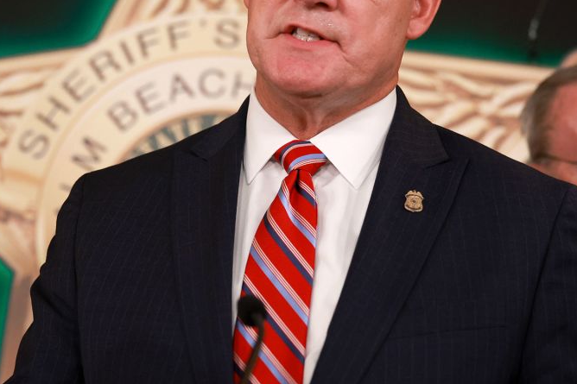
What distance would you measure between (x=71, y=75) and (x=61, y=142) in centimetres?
20

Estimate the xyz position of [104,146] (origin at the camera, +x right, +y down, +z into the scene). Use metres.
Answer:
(-0.52, -0.13, 3.67)

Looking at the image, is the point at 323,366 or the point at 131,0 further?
the point at 131,0

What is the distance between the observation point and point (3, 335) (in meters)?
3.66

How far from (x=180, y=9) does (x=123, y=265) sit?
1938mm

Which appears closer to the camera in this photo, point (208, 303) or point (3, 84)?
point (208, 303)

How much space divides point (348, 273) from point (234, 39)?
6.61 ft

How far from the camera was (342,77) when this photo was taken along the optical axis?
1.90 meters

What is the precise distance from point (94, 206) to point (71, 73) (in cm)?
177

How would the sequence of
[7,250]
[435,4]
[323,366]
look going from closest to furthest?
1. [323,366]
2. [435,4]
3. [7,250]

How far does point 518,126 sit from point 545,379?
2051 millimetres

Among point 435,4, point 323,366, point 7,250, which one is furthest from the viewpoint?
point 7,250

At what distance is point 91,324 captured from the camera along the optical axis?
183cm

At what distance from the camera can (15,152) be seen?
3669 mm

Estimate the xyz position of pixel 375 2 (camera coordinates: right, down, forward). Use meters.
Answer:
(0.13, -0.28, 1.93)

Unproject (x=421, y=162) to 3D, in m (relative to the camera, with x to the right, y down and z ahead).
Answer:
(0.20, -0.04, 1.92)

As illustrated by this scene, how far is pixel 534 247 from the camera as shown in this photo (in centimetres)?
183

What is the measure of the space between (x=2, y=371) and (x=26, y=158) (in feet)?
2.00

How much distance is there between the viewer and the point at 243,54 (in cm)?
370

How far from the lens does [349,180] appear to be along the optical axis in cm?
191

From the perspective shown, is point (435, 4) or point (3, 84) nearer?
point (435, 4)

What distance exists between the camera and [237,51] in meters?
3.71

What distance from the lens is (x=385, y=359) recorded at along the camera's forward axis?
1724 mm
